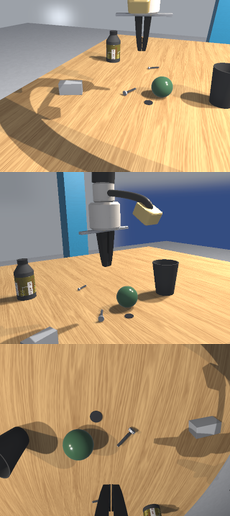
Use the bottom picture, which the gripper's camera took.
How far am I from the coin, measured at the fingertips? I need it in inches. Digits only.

5.2

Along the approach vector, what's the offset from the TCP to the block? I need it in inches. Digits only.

3.3

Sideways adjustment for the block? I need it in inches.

right 6.7

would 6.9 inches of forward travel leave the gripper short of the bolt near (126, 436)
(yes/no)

no

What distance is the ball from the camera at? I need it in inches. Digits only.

8.5

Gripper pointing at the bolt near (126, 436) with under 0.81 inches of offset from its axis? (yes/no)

no

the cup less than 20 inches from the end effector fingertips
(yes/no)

yes

